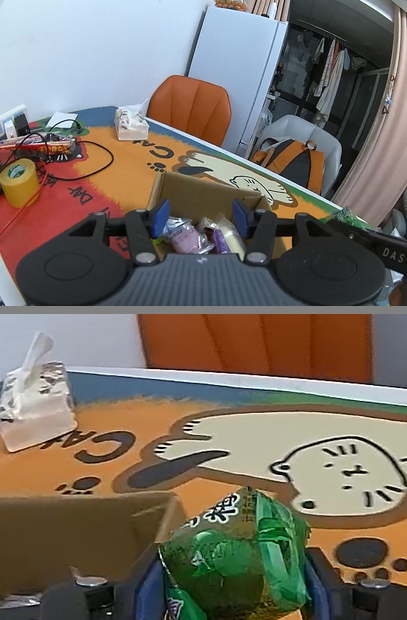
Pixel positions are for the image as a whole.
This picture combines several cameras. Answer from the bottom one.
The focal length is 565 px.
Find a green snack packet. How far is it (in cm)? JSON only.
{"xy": [236, 578], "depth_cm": 12.1}
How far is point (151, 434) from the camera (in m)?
0.592
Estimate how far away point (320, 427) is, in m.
0.524
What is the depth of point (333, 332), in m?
1.082
